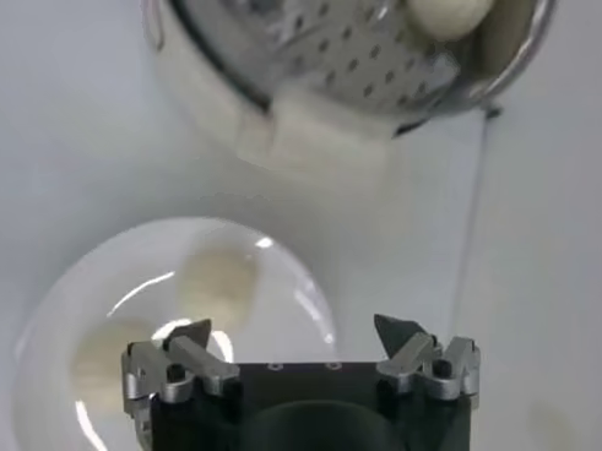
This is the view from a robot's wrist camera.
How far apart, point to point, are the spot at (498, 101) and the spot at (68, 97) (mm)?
about 547 millimetres
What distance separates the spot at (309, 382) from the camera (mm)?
about 152 millimetres
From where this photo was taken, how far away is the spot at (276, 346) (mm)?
about 446 millimetres
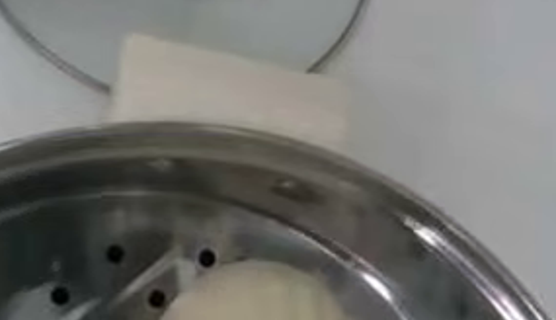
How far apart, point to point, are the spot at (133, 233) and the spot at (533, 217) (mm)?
about 348 millimetres
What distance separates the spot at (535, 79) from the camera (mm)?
about 517 millimetres
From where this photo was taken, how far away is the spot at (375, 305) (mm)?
about 254 millimetres
